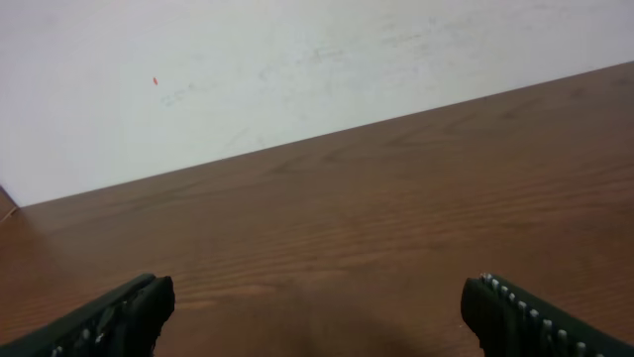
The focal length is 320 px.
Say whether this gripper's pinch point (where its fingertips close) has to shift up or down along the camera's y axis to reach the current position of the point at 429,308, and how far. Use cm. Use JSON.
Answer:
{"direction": "down", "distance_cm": 7.5}

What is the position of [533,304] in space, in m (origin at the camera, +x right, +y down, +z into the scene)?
(0.049, 0.029, 0.073)

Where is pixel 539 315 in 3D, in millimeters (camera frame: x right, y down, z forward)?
(48, 30, 70)

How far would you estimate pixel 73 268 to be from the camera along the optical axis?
41.5 centimetres

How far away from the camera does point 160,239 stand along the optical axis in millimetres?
432

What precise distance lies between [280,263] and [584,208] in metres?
0.321

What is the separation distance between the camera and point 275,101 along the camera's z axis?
577 mm

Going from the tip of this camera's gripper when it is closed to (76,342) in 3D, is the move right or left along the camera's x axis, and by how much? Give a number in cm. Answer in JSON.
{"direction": "left", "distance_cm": 4.7}

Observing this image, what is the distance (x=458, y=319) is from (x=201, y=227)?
0.328 m

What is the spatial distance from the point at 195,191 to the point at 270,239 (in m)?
0.206

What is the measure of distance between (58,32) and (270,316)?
543 millimetres

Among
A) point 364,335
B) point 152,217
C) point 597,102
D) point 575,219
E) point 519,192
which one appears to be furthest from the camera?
point 597,102

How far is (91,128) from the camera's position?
0.562m

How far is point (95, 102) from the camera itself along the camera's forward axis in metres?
0.544

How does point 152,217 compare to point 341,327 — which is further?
point 152,217

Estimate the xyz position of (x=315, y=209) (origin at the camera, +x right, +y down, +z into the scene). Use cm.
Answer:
(-0.5, 4.0, 42.0)

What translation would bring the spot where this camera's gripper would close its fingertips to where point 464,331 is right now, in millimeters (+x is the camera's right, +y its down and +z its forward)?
(113, 84, 151)

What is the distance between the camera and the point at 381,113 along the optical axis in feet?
2.005

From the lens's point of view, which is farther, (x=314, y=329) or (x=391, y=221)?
(x=391, y=221)

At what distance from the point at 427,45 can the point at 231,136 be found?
388 millimetres

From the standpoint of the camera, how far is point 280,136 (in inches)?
23.94

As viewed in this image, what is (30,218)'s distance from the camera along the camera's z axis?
565mm

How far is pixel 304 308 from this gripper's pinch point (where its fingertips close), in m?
0.215

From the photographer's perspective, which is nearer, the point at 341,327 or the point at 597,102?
the point at 341,327

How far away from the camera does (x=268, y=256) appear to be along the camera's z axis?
1.186 ft

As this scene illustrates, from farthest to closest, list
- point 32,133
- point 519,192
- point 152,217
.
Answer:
point 32,133 > point 152,217 > point 519,192

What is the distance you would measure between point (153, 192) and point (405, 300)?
46.0cm
